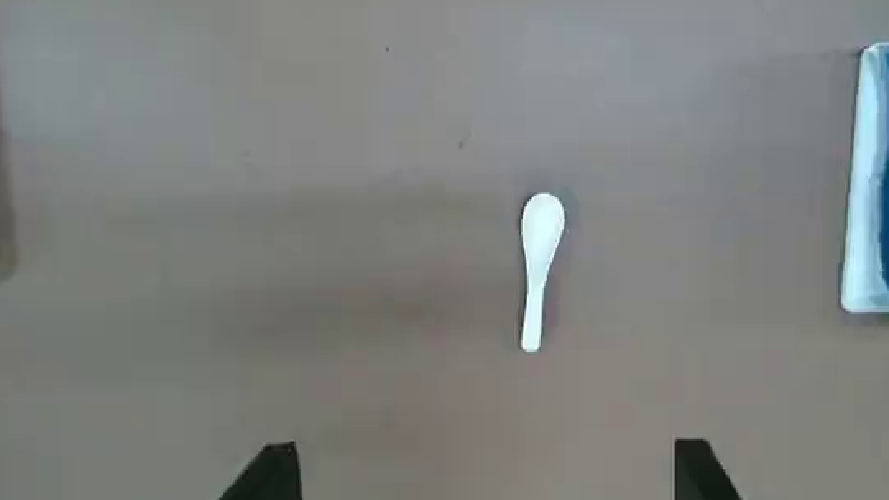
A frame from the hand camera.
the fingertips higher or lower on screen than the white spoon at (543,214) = lower
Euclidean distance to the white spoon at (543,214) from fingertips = 39.1 cm
